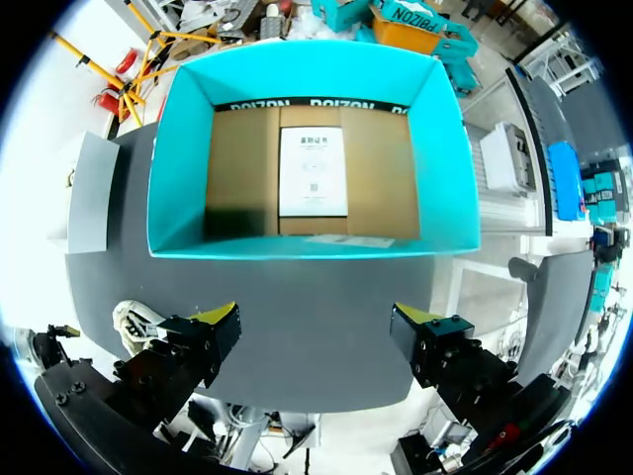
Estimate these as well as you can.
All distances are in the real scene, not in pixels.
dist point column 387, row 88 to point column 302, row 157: 19.8 centimeters
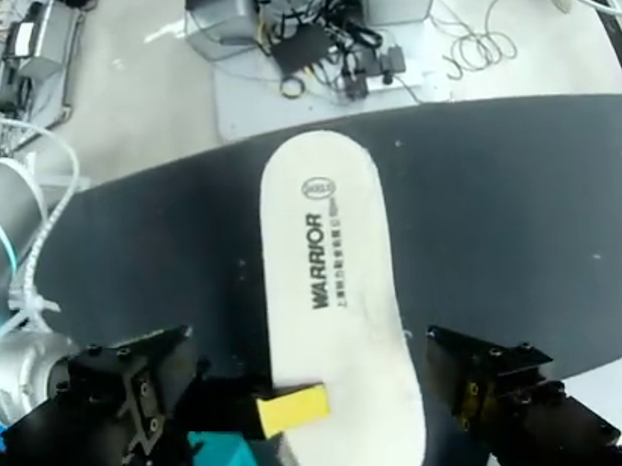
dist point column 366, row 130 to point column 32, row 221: 61.7 centimeters
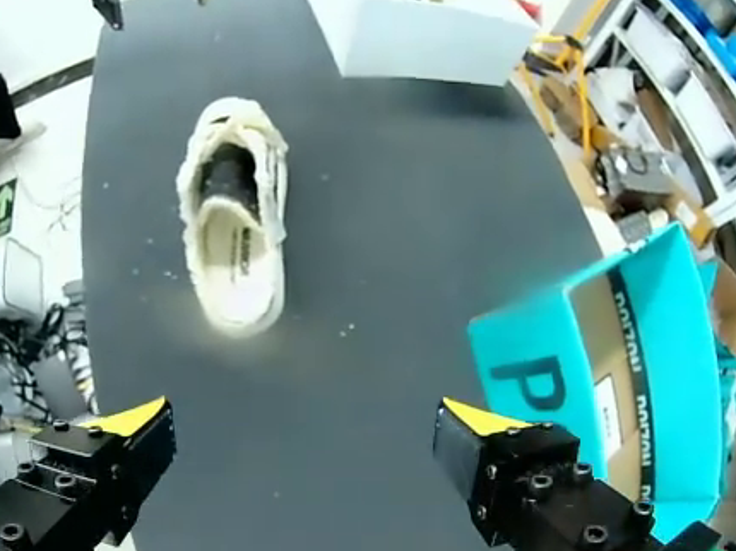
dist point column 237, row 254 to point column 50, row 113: 167.5 centimeters
